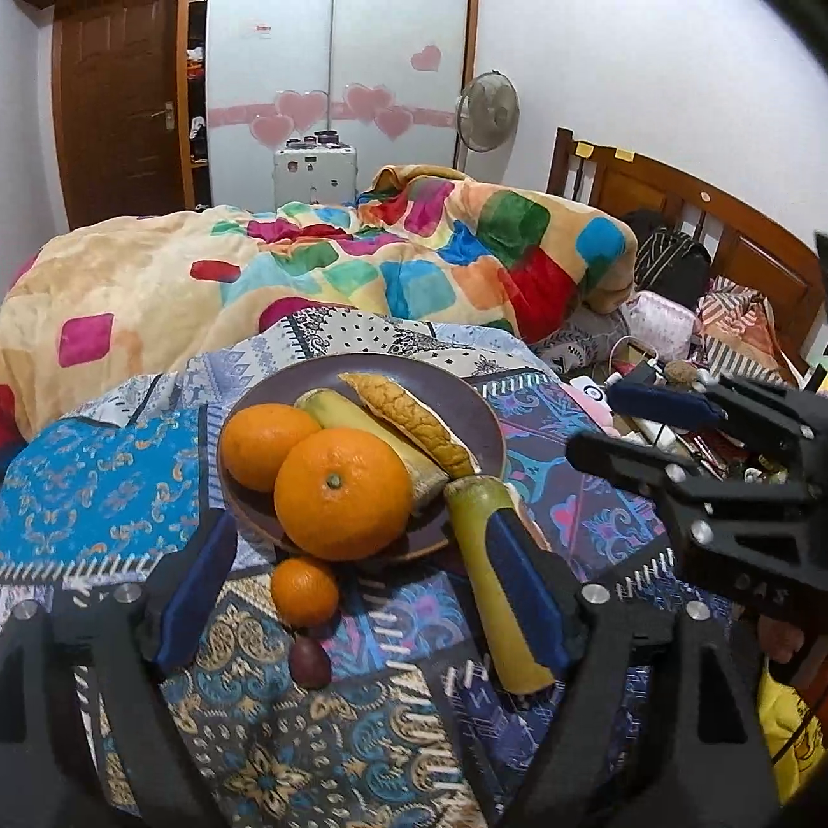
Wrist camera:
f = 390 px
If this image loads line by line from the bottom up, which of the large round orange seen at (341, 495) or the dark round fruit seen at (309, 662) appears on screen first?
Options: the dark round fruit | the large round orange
the dark round fruit
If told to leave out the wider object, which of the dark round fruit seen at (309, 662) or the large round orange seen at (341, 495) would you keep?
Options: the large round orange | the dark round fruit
the dark round fruit
